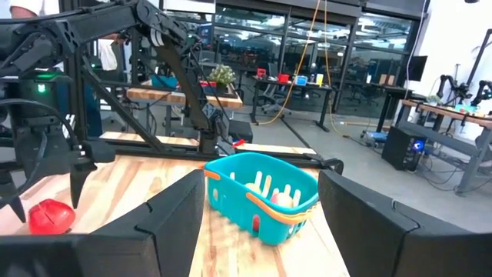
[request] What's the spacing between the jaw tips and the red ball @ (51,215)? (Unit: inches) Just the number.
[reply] 16.7
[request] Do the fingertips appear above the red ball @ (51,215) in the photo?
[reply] yes
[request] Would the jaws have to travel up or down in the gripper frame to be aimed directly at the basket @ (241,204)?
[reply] down
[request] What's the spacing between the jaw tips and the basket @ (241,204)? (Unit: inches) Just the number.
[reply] 14.1
